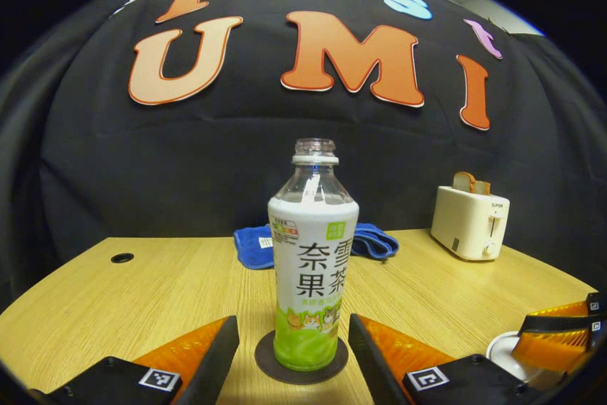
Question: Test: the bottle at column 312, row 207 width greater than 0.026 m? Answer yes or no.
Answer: yes

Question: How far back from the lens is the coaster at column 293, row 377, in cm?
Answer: The camera is 15.8 cm from the coaster at column 293, row 377.

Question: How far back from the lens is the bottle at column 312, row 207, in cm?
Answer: 12.0 cm or so.

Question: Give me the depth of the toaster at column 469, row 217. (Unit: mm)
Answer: That's 371 mm.

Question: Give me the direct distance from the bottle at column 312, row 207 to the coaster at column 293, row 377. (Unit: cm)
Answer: Around 16.4 cm.

